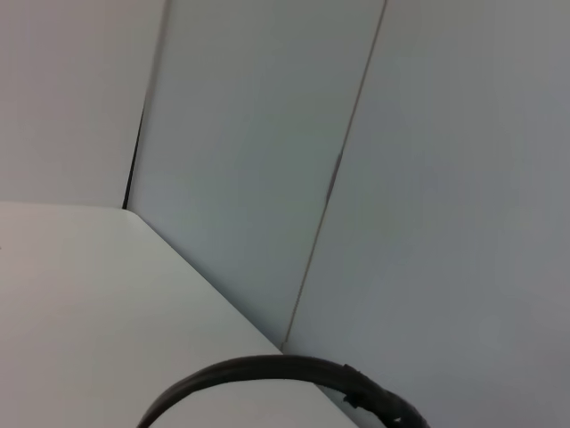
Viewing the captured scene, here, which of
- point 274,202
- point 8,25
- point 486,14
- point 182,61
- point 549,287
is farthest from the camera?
point 182,61

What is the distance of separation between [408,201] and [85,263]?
0.365 m

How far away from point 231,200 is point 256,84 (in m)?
0.134

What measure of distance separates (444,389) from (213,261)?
32.2 cm

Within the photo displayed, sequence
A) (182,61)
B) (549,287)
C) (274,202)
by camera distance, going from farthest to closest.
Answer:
(182,61)
(274,202)
(549,287)

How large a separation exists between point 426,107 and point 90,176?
50.9cm

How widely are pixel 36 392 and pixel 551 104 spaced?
40.7 centimetres

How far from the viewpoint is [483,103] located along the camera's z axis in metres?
0.401

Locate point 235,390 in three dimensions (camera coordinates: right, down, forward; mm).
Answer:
(-46, 147, 454)

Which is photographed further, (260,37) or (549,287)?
(260,37)

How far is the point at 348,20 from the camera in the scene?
49.7 centimetres

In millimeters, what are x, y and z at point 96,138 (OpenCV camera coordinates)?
(-266, -105, 744)

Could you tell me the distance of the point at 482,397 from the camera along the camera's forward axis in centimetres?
39.7

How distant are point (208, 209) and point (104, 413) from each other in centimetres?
31.0

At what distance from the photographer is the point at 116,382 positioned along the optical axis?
421mm

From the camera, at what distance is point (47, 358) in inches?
16.78

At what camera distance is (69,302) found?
20.18 inches

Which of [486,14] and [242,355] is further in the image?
[242,355]

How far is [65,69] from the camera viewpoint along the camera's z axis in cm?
68.2

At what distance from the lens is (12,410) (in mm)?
362

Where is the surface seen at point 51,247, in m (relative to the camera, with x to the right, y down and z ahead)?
(-0.270, 0.036, 0.614)

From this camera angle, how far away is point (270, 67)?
57.5 cm
